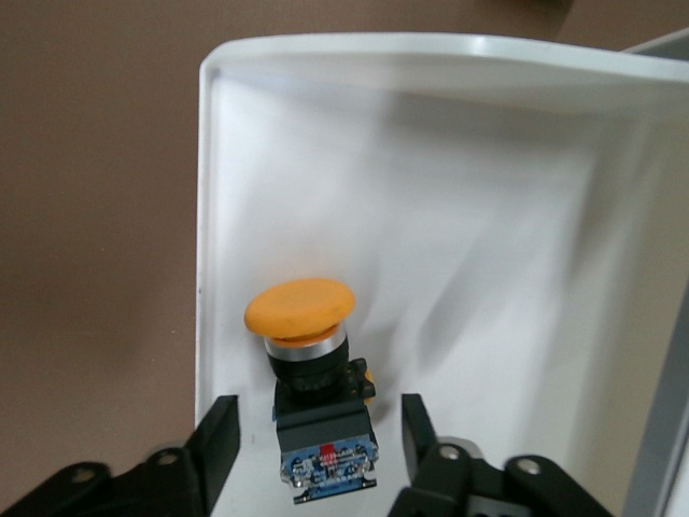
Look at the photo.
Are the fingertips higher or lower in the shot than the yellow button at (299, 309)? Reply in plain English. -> The fingertips are lower in the shot.
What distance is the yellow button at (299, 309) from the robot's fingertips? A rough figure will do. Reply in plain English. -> The yellow button at (299, 309) is located 0.05 m from the end effector's fingertips.
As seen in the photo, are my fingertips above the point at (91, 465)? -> Yes.
